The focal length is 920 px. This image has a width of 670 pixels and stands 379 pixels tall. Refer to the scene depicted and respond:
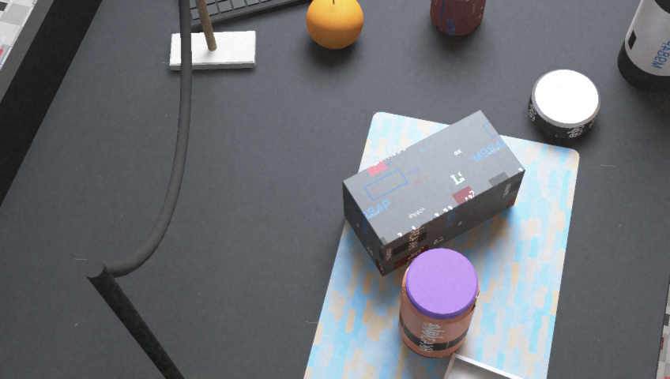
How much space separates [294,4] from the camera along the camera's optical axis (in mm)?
1257

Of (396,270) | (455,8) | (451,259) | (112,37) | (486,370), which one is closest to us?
(451,259)

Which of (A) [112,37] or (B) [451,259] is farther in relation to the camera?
(A) [112,37]

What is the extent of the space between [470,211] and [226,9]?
446 mm

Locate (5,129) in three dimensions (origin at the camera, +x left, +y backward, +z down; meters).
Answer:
(0.397, -1.111, -0.072)

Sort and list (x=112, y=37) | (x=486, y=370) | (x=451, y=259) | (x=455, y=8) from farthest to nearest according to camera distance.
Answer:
(x=112, y=37), (x=455, y=8), (x=486, y=370), (x=451, y=259)

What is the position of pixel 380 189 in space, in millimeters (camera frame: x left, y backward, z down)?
(-51, -1029, 0)

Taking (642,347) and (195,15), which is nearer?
(642,347)

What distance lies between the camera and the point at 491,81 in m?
1.200

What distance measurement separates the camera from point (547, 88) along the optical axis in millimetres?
1152

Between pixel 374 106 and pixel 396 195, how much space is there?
19.9cm

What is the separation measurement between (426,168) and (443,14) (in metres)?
0.260

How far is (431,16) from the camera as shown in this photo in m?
1.231

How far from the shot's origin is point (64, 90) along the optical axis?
1215 millimetres

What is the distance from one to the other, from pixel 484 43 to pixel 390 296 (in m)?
0.379

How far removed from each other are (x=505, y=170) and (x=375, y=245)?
0.553 feet

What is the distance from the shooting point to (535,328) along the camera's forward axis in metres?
1.051

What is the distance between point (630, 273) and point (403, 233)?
0.285m

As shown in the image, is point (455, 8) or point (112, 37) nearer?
point (455, 8)

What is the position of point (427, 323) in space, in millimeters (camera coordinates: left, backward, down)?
(-94, -928, 135)

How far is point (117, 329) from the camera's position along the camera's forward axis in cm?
106.8

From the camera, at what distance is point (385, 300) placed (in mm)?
1072

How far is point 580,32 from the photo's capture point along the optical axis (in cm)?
122.9
